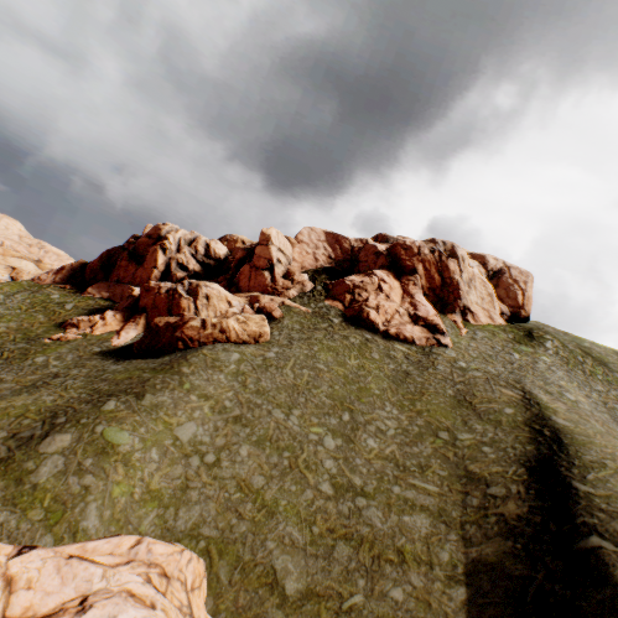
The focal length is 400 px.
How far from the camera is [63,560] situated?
1252cm

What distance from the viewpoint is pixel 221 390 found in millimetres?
28636

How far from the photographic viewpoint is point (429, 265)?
170 ft

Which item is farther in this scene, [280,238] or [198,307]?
[280,238]

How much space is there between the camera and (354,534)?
2025 centimetres

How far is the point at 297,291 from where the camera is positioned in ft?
161

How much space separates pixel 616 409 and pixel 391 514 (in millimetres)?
32802

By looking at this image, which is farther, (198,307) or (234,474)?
(198,307)

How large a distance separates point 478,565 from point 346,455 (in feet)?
30.7

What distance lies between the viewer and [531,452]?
82.9ft

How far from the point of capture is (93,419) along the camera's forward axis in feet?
75.8

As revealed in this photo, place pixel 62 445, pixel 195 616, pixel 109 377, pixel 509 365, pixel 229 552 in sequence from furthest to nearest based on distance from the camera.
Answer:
pixel 509 365
pixel 109 377
pixel 62 445
pixel 229 552
pixel 195 616

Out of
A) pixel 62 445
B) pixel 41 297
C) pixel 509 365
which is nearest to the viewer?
pixel 62 445

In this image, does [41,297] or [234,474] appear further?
[41,297]

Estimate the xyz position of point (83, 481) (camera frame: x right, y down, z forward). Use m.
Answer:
(-10.36, 7.89, 19.80)

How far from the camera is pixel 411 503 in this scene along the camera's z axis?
2232 centimetres

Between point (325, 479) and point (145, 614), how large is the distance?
13.2m

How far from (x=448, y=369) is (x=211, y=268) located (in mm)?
35624

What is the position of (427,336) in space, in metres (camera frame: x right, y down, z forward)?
(13.56, 2.99, 44.43)

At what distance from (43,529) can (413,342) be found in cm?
3430

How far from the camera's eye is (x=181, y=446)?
2342 cm

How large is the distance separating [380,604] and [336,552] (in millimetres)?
2993

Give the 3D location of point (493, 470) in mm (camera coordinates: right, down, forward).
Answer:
(11289, 9718, 24284)
